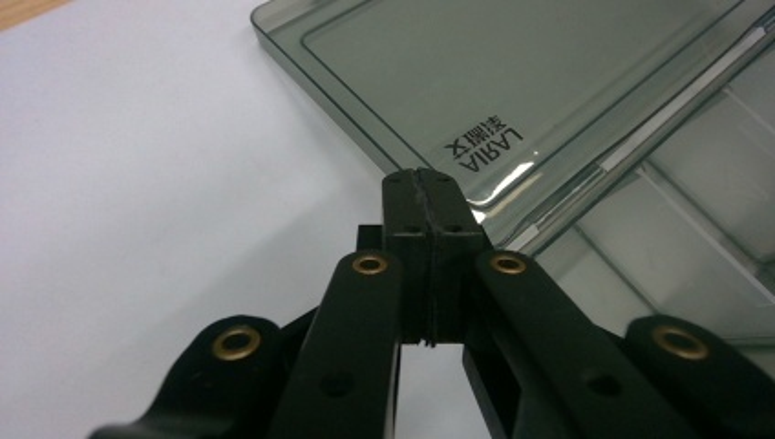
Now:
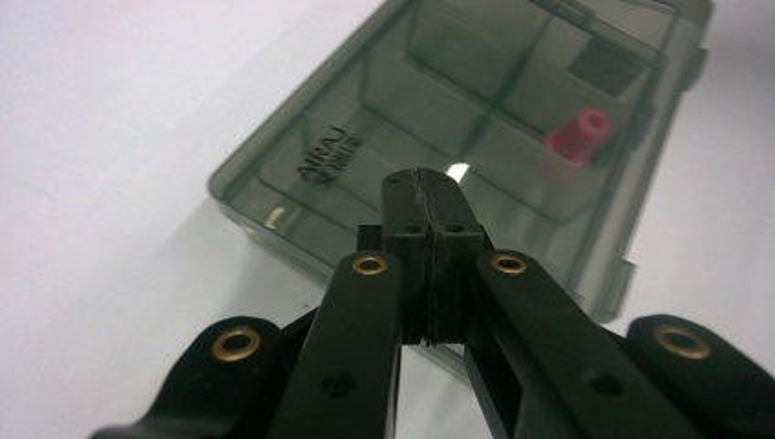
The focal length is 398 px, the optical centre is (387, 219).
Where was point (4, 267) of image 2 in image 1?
[214, 252]
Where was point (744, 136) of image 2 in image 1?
out of view
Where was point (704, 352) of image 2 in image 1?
on the gripper
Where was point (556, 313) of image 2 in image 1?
on the gripper
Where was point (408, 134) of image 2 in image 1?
[692, 206]
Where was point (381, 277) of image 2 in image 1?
on the gripper
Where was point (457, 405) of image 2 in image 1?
out of view
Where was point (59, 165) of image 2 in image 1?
[285, 142]
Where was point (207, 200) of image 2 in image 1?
hidden
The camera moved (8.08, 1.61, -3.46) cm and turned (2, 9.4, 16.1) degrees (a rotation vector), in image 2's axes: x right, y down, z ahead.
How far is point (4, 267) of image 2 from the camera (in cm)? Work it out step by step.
Match in image 1: (214, 252)
Lens distortion: small
Without the rotation = (214, 252) rotated by (-2, -9.4, -16.1) degrees = (149, 330)
Parallax in x = 149 - 4 = 145 px
Pixels from centre = 149 - 387 = -238 px
Depth = (focal length * move right - pixels from centre * move ahead) / parallax = (398 * 8.08 - (-238) * (-3.46)) / 145 = (3215.84 - 823.48) / 145 = 2392.36 / 145 = 16.5 cm
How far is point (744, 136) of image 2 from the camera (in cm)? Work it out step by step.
Match in image 1: out of view, so can't triangulate
Estimated depth ≈ 25.7 cm
